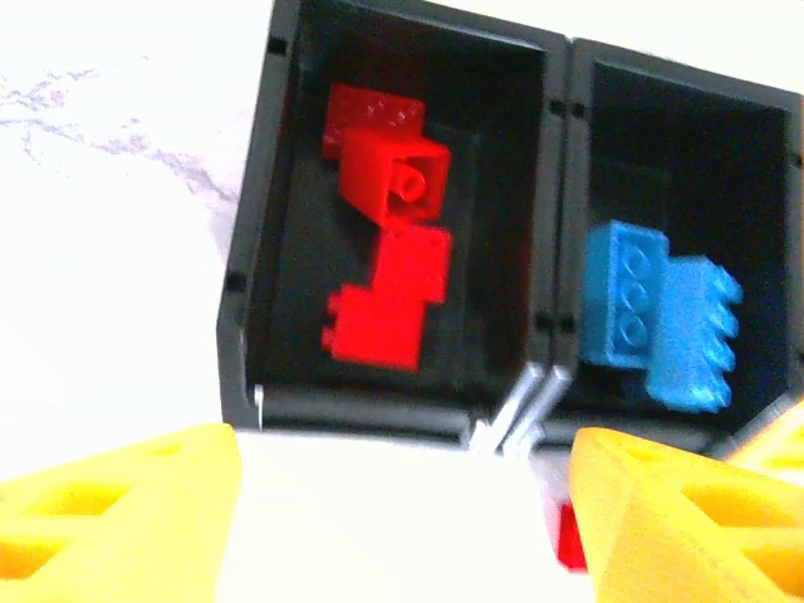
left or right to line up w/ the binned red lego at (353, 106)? left
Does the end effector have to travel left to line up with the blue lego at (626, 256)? No.
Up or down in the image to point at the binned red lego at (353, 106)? Up, as the camera sees it.
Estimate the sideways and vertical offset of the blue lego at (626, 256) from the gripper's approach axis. Move the gripper 4.0 inches right and 0.9 inches down.
